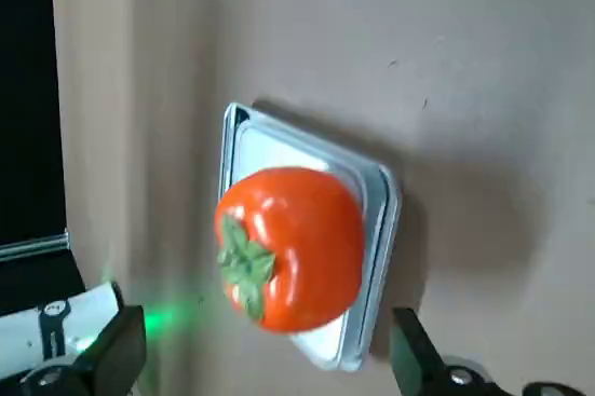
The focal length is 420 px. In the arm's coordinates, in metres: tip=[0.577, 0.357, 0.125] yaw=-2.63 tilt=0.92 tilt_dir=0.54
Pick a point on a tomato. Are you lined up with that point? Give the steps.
Tomato: at (292, 249)
Going straight down, the gripper lands at: (454, 244)
Gap right in the image ≈ -0.024 m
Gap up in the image ≈ 0.011 m
Image right, in the arm's axes = (cos(yaw), sin(yaw)) = (cos(-2.63), sin(-2.63)) = (-0.872, -0.490)
Image up, in the arm's axes = (-sin(yaw), cos(yaw)) = (0.490, -0.872)
Move = gap right × image right + gap up × image up = -0.024 × (-0.872, -0.490) + 0.011 × (0.490, -0.872) = (0.026, 0.002) m
Target = tip + move = (0.577, 0.357) + (0.026, 0.002) = (0.603, 0.359) m
Distance to move = √(0.026² + 0.002²) = 0.026 m
Lined up (within 0.02 m)? 0.026 ≥ 0.02, so no
